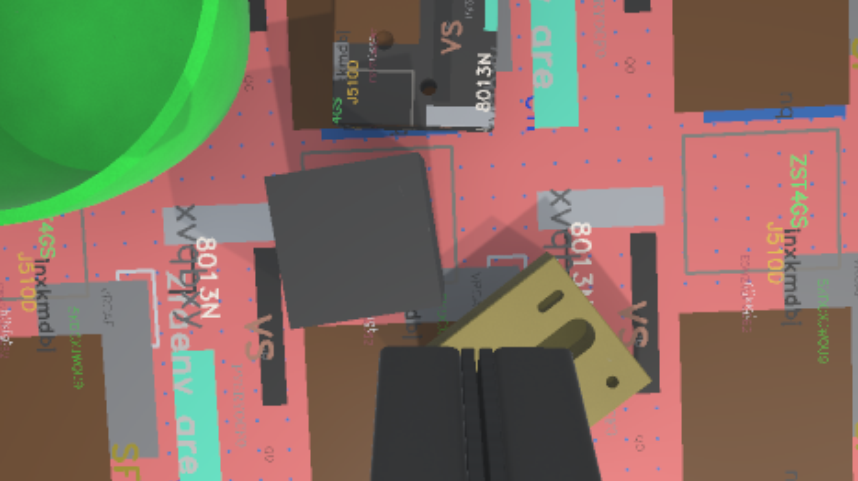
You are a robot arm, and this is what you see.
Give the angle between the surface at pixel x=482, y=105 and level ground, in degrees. 0°.
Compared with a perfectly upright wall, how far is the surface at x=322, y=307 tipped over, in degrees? 90°.
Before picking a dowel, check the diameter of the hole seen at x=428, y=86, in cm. 0.7 centimetres.
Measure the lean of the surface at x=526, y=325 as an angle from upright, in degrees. 90°.
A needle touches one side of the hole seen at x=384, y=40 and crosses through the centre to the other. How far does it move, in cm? 0.7 centimetres.
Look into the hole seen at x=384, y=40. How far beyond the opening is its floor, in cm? 0.3 centimetres.
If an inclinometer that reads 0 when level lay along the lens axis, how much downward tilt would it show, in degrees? 86°.
